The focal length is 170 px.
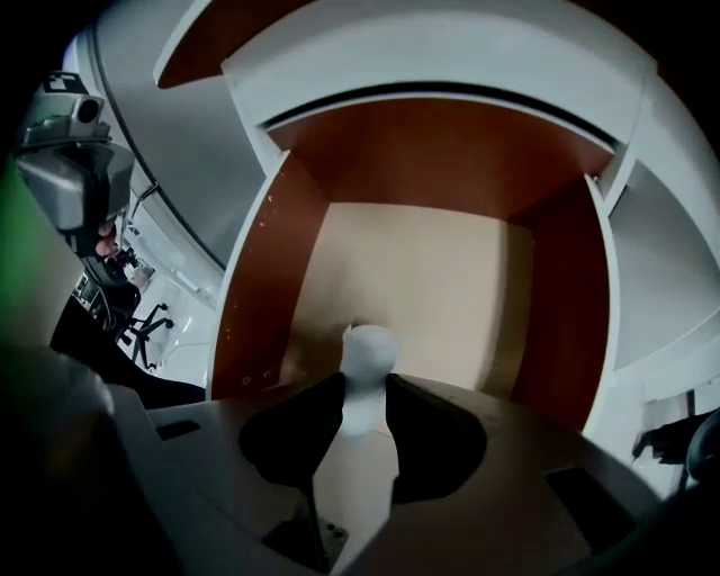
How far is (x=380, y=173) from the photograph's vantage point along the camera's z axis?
0.551 feet

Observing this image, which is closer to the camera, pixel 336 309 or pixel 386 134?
pixel 386 134

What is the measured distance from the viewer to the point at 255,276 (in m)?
0.16

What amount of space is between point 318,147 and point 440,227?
0.555ft

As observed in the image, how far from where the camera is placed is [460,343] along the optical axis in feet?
0.56

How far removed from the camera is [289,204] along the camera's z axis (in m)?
0.18

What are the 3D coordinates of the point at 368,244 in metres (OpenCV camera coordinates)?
(0.007, -0.056, 0.216)

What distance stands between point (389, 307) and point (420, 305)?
1.39 inches

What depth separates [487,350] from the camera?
6.40 inches

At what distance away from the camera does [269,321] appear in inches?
7.28

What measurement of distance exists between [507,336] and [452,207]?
0.560 feet

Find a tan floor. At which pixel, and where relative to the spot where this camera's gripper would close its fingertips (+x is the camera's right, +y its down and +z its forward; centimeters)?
(416, 281), offset (7.1, -6.1, 8.9)

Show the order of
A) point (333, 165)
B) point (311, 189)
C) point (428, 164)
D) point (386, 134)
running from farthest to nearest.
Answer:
1. point (311, 189)
2. point (333, 165)
3. point (428, 164)
4. point (386, 134)

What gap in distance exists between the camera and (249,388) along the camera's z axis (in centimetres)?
16.4

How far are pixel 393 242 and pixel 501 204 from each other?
13.9cm

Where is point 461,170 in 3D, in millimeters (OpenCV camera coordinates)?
(96, -114, 131)

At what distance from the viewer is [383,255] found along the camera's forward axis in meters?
0.21

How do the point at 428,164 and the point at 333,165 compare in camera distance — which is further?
the point at 333,165
